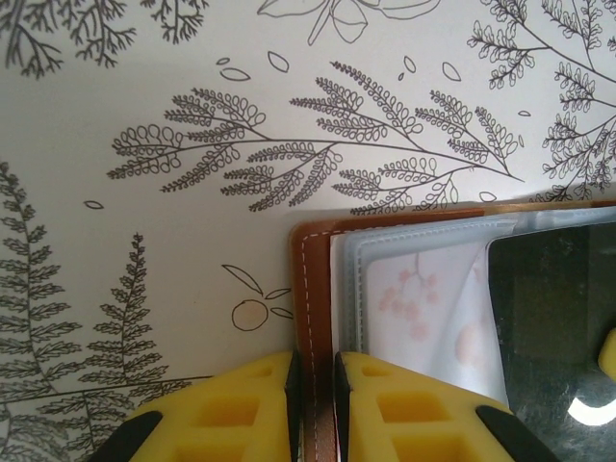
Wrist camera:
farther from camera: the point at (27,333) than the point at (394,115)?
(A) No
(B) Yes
A
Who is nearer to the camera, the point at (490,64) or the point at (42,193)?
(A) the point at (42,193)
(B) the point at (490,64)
A
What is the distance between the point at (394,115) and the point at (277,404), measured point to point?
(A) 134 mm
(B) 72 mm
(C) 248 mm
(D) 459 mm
B
